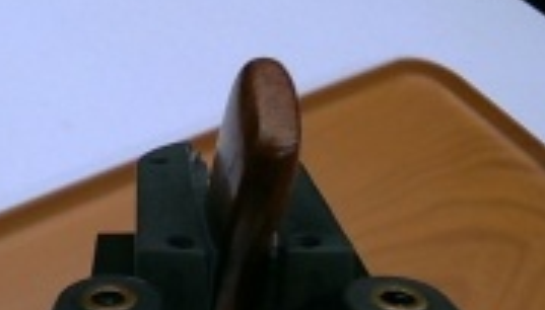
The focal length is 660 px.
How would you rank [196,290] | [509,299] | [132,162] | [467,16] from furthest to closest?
[467,16], [509,299], [132,162], [196,290]

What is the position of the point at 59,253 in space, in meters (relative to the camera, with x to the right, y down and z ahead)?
(-0.099, 0.046, 0.294)

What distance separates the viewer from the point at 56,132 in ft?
1.136

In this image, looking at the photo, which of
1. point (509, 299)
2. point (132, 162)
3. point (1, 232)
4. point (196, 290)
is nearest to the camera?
point (196, 290)

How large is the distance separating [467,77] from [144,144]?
9.93 inches

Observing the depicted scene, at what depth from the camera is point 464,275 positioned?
364 mm

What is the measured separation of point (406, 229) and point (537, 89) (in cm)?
20.5

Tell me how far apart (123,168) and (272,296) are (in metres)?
0.258

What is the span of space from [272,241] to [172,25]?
0.372m

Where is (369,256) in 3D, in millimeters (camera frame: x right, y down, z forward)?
(49, 53, 350)

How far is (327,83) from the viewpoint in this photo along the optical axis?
427 millimetres

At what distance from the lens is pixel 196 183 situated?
10.2 centimetres

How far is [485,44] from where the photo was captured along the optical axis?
21.21 inches

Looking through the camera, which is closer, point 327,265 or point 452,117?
point 327,265

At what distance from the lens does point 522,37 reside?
0.562m

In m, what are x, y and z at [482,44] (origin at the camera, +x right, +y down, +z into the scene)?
(0.156, -0.083, 0.538)

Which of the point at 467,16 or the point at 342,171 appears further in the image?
the point at 467,16

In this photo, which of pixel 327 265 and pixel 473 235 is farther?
pixel 473 235

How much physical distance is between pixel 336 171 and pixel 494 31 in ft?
0.786

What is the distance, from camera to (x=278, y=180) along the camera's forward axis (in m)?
0.080

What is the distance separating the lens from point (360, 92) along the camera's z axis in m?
0.446

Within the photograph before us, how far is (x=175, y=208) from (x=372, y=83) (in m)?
0.372

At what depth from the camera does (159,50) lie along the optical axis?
41.9cm
